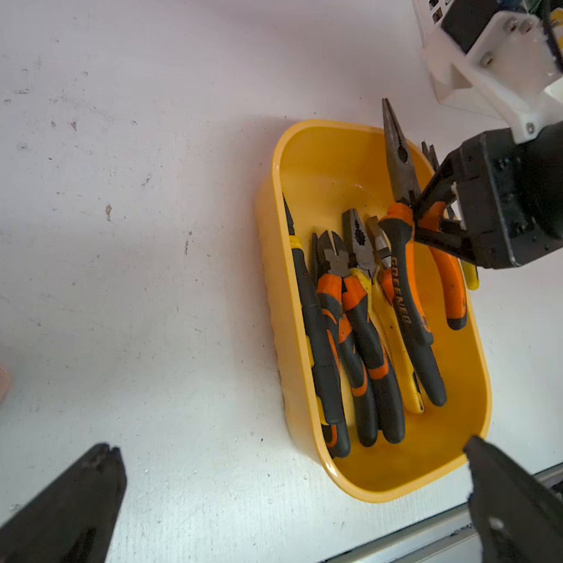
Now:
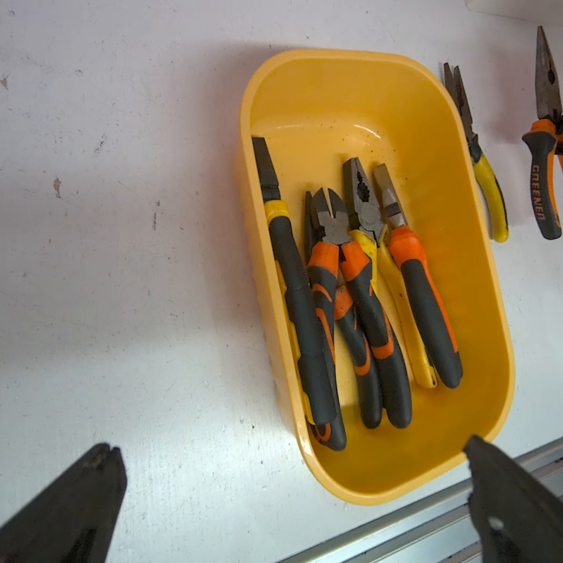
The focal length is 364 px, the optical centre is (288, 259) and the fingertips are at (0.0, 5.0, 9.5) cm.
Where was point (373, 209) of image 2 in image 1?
[368, 252]
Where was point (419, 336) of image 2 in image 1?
[408, 363]
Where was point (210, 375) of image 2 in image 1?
[226, 387]
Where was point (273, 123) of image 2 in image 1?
[293, 176]
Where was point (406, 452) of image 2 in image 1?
[401, 464]
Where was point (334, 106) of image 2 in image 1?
[338, 167]
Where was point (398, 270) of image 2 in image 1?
[389, 304]
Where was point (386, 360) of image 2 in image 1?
[381, 380]
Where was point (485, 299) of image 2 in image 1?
[463, 335]
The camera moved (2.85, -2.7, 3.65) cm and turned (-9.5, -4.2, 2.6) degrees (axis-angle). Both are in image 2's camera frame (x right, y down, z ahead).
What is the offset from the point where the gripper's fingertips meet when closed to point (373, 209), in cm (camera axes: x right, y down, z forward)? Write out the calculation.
Match in image 1: (368, 252)
Lens distortion: small
Without the rotation = (368, 252) rotated by (9.5, 4.2, -2.6) degrees = (396, 186)
Parallax in x = 396 - 373 = 23 px
Pixels from centre = 396 - 288 = 108 px
Depth = (focal length * move right - pixels from centre * move ahead) / parallax = (364 * 2.85 - 108 * 3.65) / 23 = (1037.4 - 394.2) / 23 = 643.2 / 23 = 28.0 cm
Right of the camera: about 6.6 cm
Down from the camera: about -3.6 cm
From the fingertips = (right, down, depth) - fingertips = (6.6, -3.6, 28.0) - (0.0, 5.0, 9.5) = (6.6, -8.6, 18.5) cm
Between the fingers? no
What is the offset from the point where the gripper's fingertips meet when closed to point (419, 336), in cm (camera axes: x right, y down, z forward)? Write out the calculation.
Match in image 1: (408, 363)
Lens distortion: small, but non-square pixels can throw off triangulation
Estimated depth: about 27.3 cm
Right of the camera: about 9.8 cm
Down from the camera: about 5.5 cm
From the fingertips = (right, down, depth) - fingertips = (9.8, 5.5, 27.3) - (0.0, 5.0, 9.5) = (9.8, 0.5, 17.8) cm
Between the fingers? no
